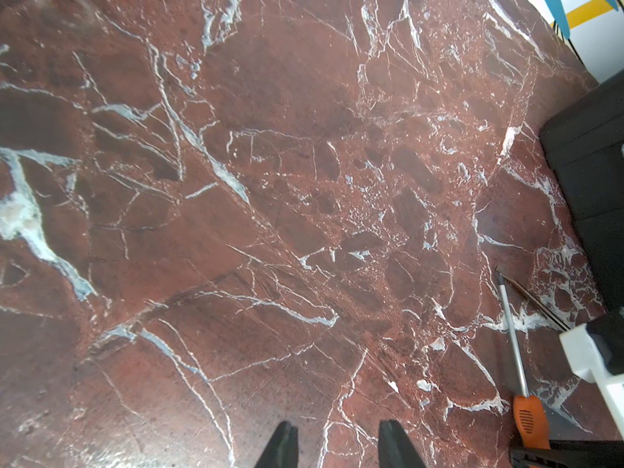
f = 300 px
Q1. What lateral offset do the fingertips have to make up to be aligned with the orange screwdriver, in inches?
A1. 6.2 in to the right

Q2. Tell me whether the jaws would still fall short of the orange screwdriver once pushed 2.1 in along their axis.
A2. yes

